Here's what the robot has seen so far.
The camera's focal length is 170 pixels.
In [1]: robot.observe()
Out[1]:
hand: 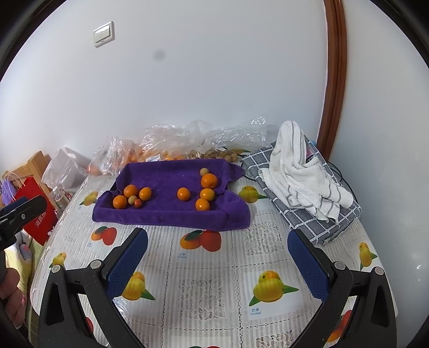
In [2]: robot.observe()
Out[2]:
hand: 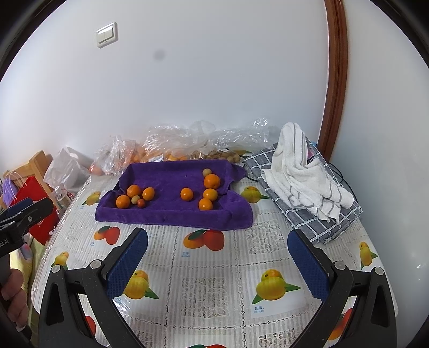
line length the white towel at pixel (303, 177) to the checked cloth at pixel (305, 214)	8.5 centimetres
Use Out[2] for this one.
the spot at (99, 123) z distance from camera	52.9 centimetres
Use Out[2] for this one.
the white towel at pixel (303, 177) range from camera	33.8 centimetres
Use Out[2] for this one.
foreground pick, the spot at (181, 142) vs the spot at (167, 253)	The spot at (167, 253)
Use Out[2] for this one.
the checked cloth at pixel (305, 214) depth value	32.7 centimetres
